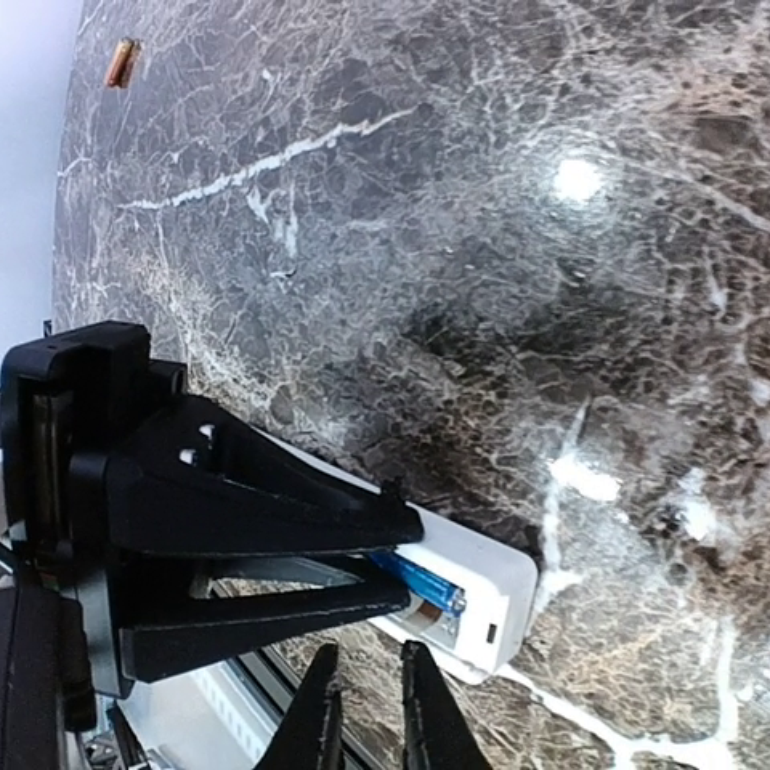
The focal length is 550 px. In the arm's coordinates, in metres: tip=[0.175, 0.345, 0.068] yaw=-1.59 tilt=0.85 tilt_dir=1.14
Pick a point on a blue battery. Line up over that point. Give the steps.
Blue battery: pixel (422, 581)
Going straight down, the gripper lands at: (516, 577)
Offset right in the picture ≈ -0.024 m
Offset up in the picture ≈ -0.006 m
Picture right, in the arm's axes = (cos(yaw), sin(yaw)) = (cos(-1.59), sin(-1.59)) = (-0.019, -1.000)
Picture up, in the arm's axes = (-sin(yaw), cos(yaw)) = (1.000, -0.019)
Move = offset right × picture right + offset up × picture up = -0.024 × (-0.019, -1.000) + (-0.006) × (1.000, -0.019) = (-0.006, 0.024) m
Target = tip + move = (0.175, 0.345) + (-0.006, 0.024) = (0.169, 0.369) m
Distance to move = √((-0.006)² + 0.024²) = 0.025 m
Lined up to begin with (within 0.02 m)? 0.025 ≥ 0.02, so no
